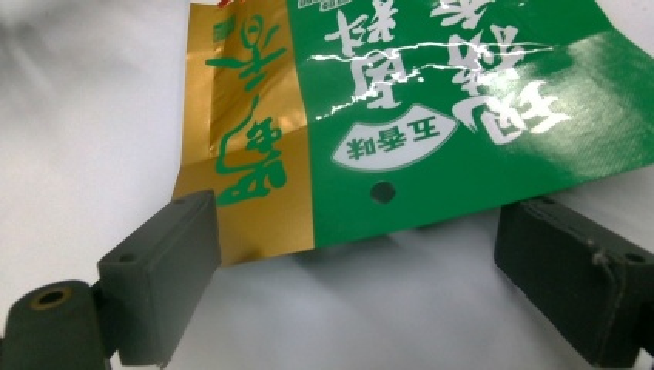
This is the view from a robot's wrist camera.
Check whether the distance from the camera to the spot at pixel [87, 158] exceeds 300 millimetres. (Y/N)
N.
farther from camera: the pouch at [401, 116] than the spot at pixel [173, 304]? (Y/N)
Y.
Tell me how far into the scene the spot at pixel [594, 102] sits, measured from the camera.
About 96 millimetres.
